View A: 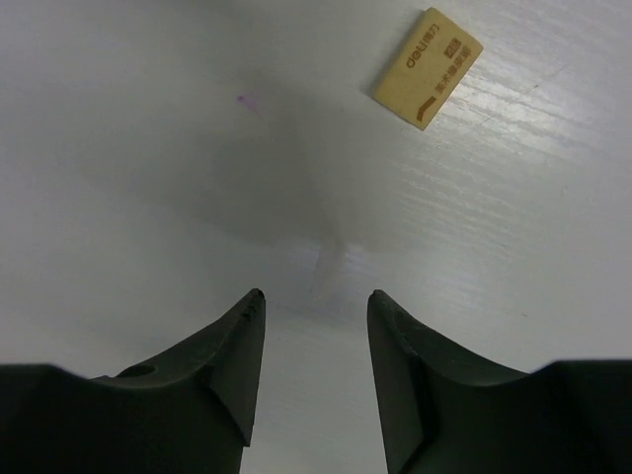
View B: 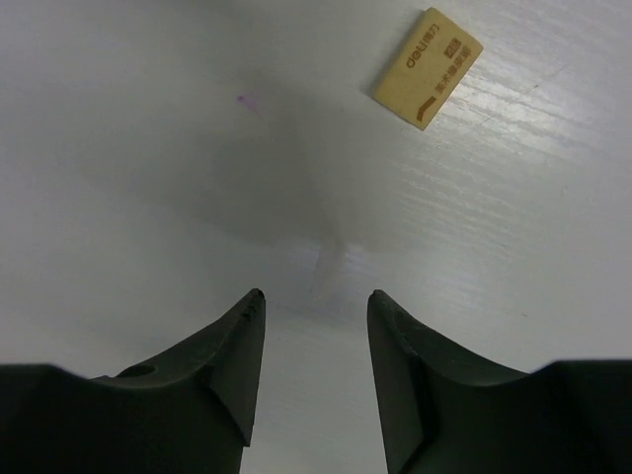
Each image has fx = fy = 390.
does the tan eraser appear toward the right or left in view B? Right
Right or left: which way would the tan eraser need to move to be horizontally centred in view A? Left
